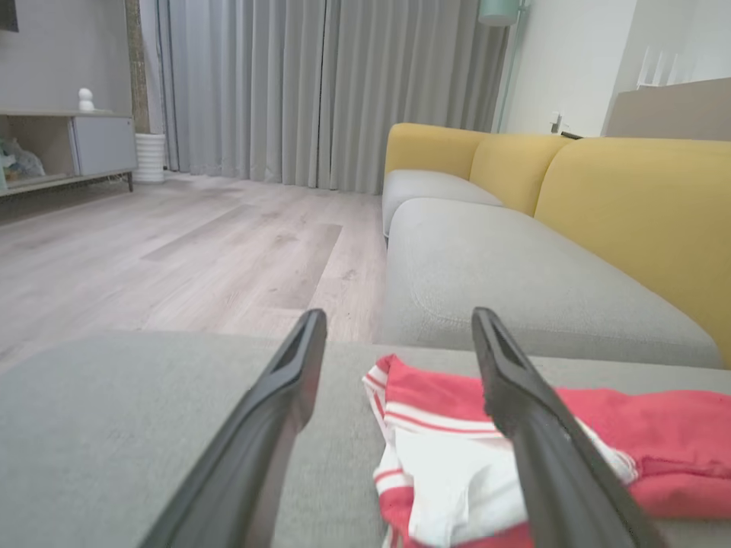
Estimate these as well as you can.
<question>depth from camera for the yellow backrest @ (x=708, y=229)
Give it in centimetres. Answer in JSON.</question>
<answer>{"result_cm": 69.0}</answer>
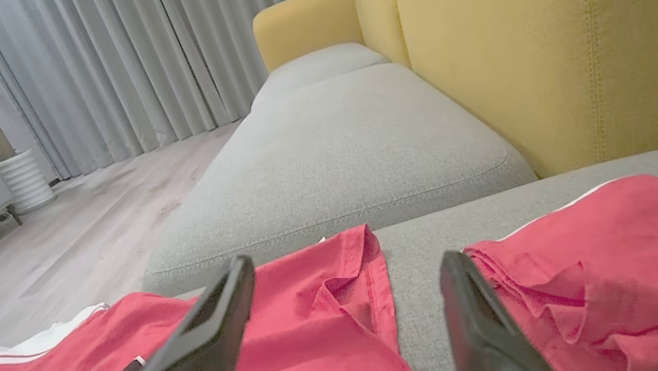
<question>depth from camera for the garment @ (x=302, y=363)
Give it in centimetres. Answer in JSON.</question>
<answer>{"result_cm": 23.0}</answer>
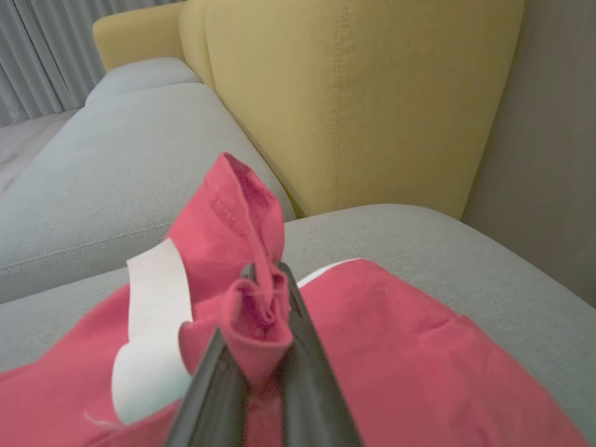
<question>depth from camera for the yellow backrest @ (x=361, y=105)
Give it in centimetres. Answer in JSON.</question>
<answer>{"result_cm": 42.7}</answer>
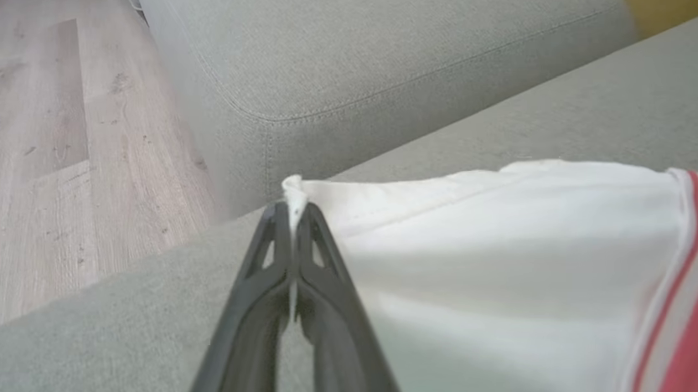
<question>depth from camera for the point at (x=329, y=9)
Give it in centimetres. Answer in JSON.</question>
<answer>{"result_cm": 50.3}</answer>
